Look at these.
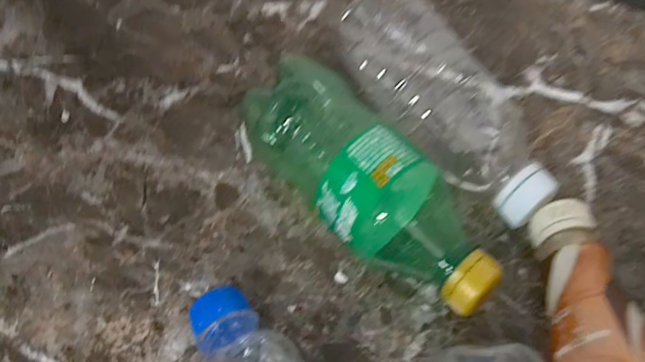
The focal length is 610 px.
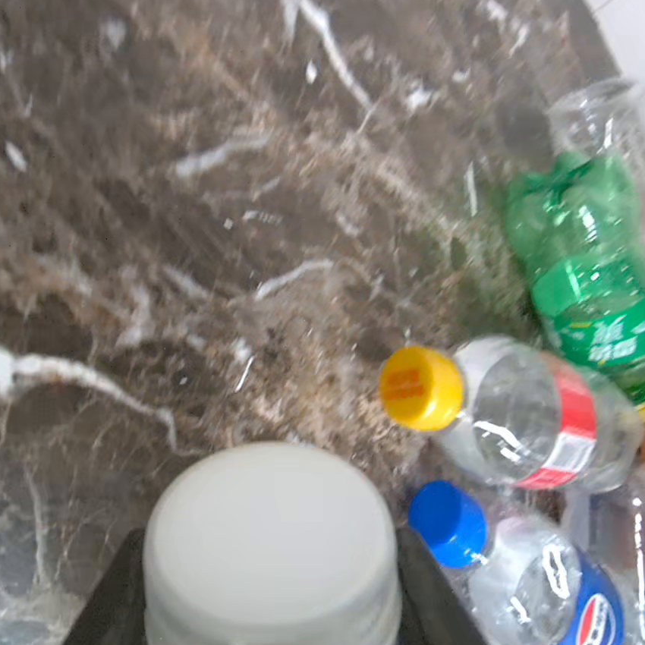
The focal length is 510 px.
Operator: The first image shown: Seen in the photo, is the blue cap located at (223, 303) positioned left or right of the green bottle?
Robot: left
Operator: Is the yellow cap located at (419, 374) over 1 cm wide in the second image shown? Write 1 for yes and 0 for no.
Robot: 1
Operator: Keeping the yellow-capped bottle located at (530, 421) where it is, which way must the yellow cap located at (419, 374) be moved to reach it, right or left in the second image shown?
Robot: right
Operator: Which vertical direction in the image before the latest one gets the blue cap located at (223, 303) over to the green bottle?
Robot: up
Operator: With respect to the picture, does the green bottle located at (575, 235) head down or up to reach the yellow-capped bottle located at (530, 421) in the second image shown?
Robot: down
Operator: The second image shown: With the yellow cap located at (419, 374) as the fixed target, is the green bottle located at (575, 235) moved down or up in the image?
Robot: down
